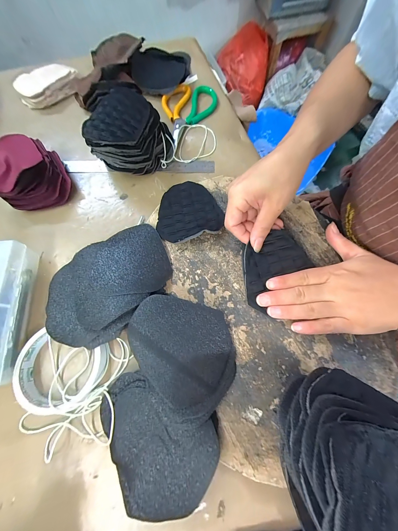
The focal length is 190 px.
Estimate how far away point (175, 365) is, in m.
0.183
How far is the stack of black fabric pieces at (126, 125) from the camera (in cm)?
29.8
